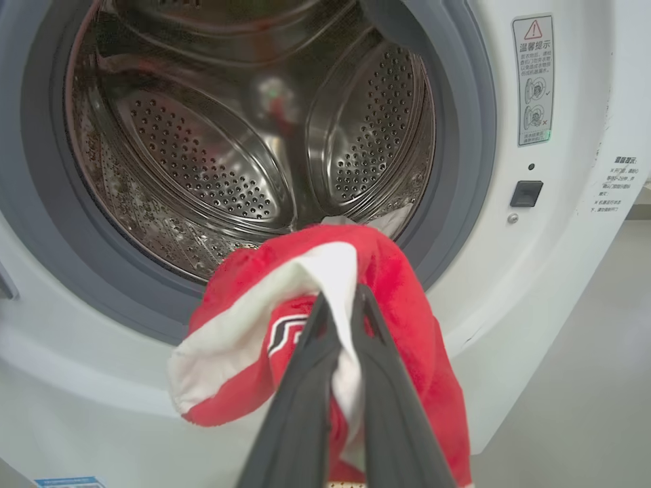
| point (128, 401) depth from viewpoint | 0.310 m |
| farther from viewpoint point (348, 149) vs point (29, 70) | point (348, 149) |
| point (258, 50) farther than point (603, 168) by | 0.267 m |
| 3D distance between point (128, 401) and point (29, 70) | 0.270 m |
